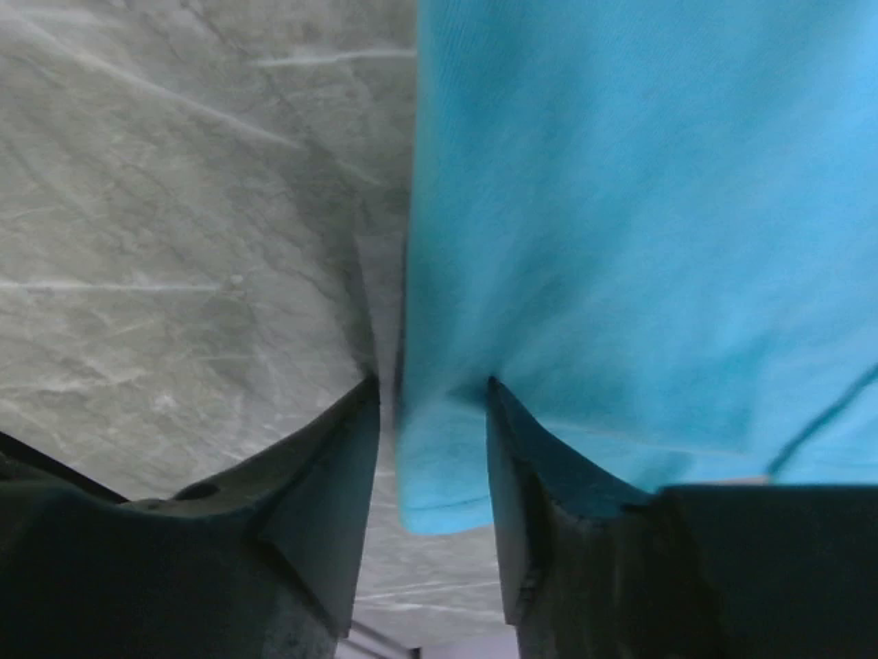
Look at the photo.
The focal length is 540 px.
remaining fingertip advance to the turquoise cloth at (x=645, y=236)?
Answer: About 0.009 m
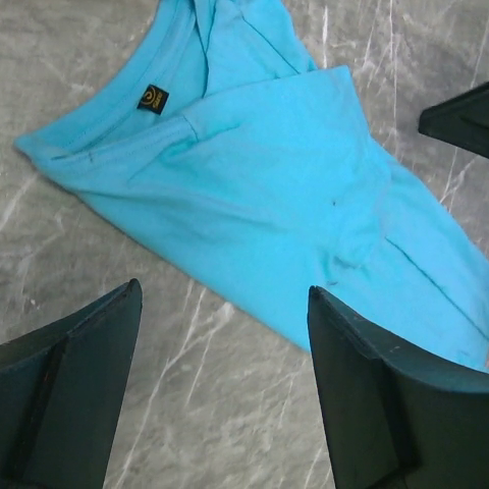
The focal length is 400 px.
remaining fingertip advance to the turquoise cloth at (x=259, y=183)?
Answer: About 0.161 m
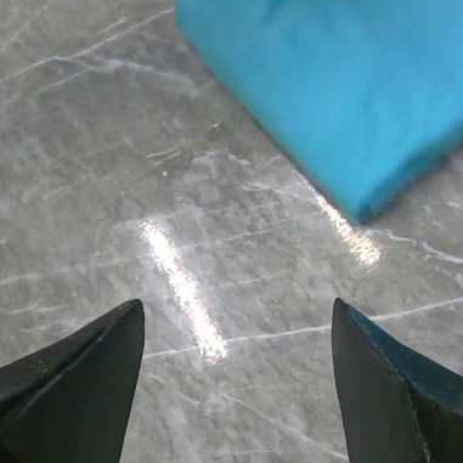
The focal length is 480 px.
remaining fingertip advance to the turquoise t-shirt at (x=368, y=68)?
Answer: About 0.224 m
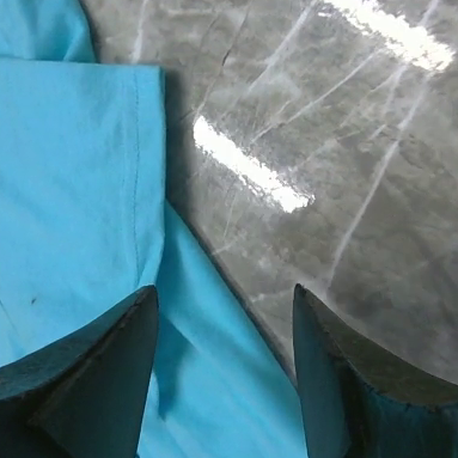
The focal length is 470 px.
remaining fingertip advance to the turquoise cloth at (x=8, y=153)?
Answer: About 0.098 m
